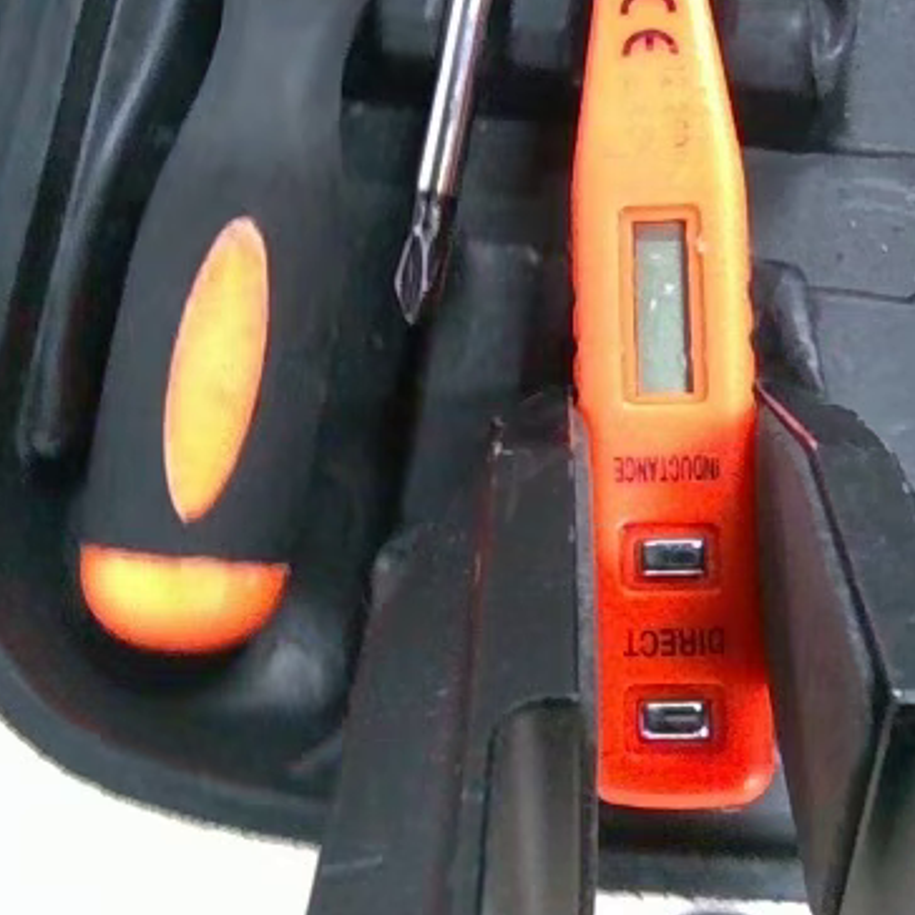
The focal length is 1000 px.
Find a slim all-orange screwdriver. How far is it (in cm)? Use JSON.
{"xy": [659, 262], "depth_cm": 8.8}
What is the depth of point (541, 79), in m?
0.118
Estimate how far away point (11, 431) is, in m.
0.103
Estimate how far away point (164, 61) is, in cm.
11.2
